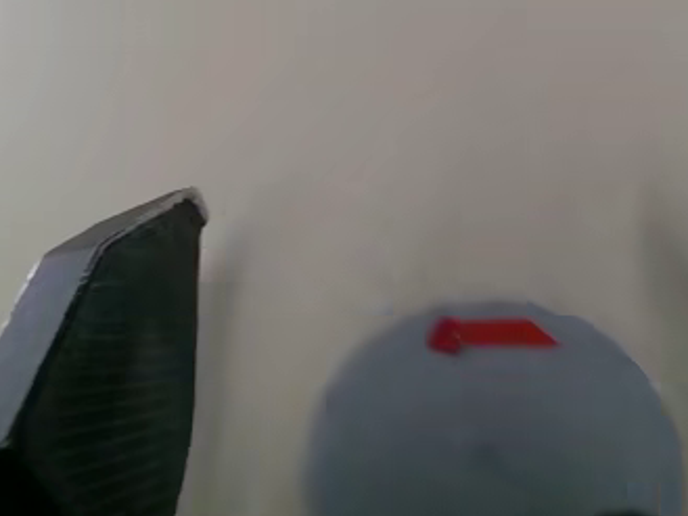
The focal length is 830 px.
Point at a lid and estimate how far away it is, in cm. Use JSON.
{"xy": [496, 454], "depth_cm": 8.7}
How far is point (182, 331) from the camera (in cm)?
9.1
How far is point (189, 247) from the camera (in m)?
0.098
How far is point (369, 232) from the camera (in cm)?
13.5
